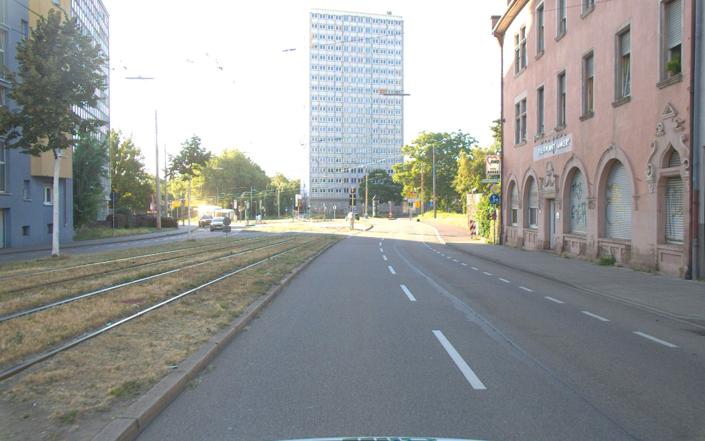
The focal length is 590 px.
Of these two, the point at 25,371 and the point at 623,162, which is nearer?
the point at 25,371

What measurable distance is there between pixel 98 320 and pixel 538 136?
78.2 feet

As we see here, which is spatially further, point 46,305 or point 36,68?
point 36,68

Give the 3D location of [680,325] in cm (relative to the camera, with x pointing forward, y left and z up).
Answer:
(933, -508, -162)

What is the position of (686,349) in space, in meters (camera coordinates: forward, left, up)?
(7.42, -4.11, -1.58)

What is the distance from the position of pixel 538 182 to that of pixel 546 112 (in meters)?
3.14

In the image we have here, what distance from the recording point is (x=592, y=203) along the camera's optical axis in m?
20.8

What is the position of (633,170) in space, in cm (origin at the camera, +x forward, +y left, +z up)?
(1763, -820, 131)

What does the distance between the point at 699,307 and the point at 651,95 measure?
776cm

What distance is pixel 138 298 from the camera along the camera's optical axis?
31.8 ft

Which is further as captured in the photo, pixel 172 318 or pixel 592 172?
pixel 592 172

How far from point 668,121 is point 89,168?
37.8 m

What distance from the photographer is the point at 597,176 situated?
20.4 meters

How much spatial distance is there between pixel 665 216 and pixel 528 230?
42.7 ft

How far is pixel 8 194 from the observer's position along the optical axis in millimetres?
31227

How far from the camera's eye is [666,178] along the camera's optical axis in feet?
52.4

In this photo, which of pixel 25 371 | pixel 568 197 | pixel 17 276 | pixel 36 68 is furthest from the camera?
pixel 568 197

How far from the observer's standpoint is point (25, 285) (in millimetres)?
12140

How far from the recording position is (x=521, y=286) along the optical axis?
14805 mm

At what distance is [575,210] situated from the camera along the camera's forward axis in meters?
23.4

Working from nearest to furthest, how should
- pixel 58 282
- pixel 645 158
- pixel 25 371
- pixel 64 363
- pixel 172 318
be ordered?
1. pixel 25 371
2. pixel 64 363
3. pixel 172 318
4. pixel 58 282
5. pixel 645 158

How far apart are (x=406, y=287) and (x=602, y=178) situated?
9.86m

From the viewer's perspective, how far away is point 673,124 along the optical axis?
15386 millimetres
